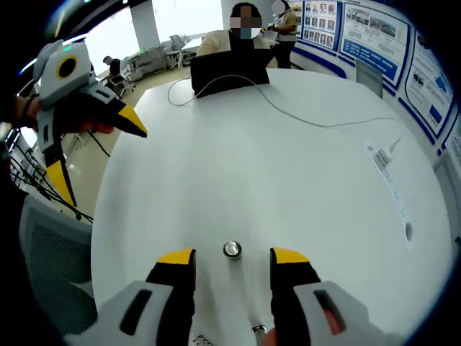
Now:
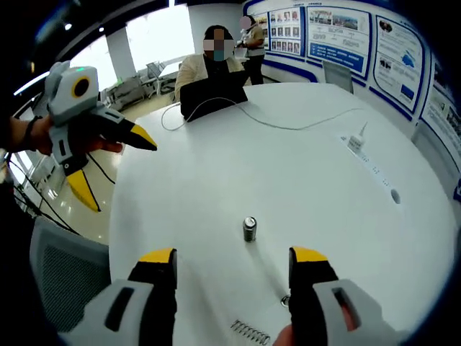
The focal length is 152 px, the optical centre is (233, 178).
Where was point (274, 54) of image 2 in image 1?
[305, 43]
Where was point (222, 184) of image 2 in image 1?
[218, 180]
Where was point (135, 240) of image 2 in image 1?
[117, 227]
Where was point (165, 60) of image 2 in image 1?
[191, 34]
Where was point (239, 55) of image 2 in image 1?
[269, 38]
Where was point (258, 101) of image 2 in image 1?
[280, 86]
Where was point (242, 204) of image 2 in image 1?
[237, 210]
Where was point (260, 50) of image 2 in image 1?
[291, 37]
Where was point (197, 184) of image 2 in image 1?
[190, 175]
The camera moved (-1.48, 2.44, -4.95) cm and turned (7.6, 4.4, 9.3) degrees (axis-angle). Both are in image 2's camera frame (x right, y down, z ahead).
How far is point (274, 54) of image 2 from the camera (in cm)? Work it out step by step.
Match in image 1: (305, 43)
Lens distortion: too large to triangulate
Depth by eye ≈ 239.2 cm
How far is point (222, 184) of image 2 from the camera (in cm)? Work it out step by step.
Match in image 1: (218, 180)
Lens distortion: small
Corrected for the turn = (218, 180) rotated by (-7.6, -4.4, -9.3) degrees = (208, 204)
Shift in y = 204 − 184 = 20 px
Pixels from centre = 204 − 178 = 26 px
Depth = (focal length × move down − pixels from centre × move ahead) / shift = (152 × 2.44 − 26 × (-4.95)) / 20 = (370.88 − (-128.7)) / 20 = 499.58 / 20 = 25.0 cm
